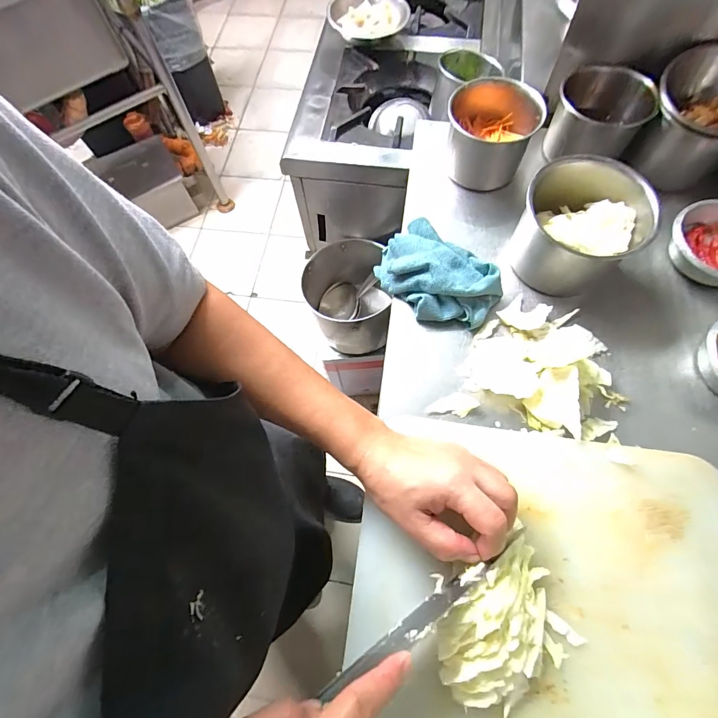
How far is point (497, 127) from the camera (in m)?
0.484
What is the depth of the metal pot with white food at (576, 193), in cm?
45.0
